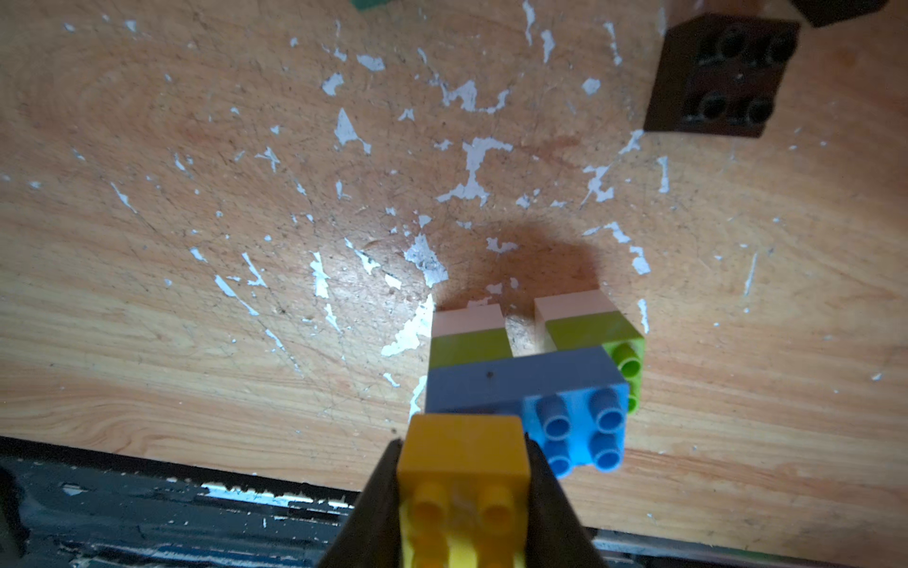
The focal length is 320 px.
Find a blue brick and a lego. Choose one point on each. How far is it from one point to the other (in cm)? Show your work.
Blue brick: at (565, 391), depth ≈ 9.8 cm
Lego: at (465, 460), depth ≈ 7.4 cm
Difference in the image plane ≈ 3.2 cm
Depth difference = 9.8 - 7.4 = 2.4 cm
Straight-line distance = sqrt(difference in the image plane^2 + depth difference^2) = sqrt(3.2^2 + 2.4^2) = 4.0 cm
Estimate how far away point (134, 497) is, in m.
0.192
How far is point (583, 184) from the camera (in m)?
0.132
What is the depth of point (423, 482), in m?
0.072
